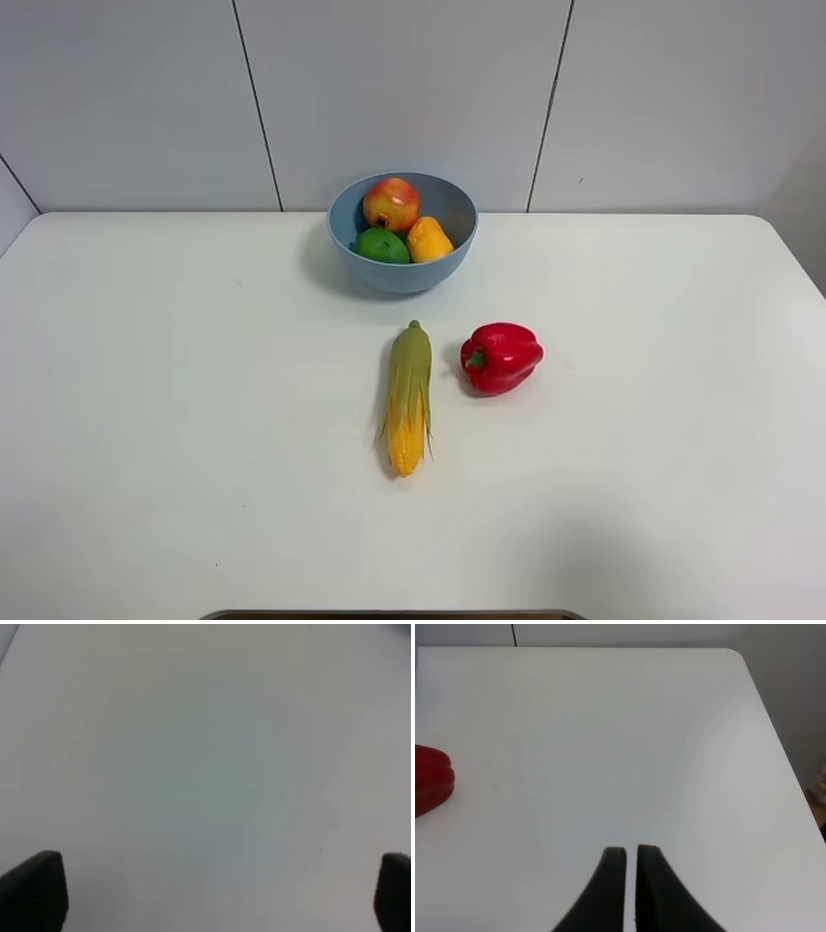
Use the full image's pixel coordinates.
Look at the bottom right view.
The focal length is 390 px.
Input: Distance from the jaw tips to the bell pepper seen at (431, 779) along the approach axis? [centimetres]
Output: 29.9 centimetres.
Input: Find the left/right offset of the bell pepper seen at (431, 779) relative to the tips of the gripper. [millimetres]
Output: Left: 210 millimetres.
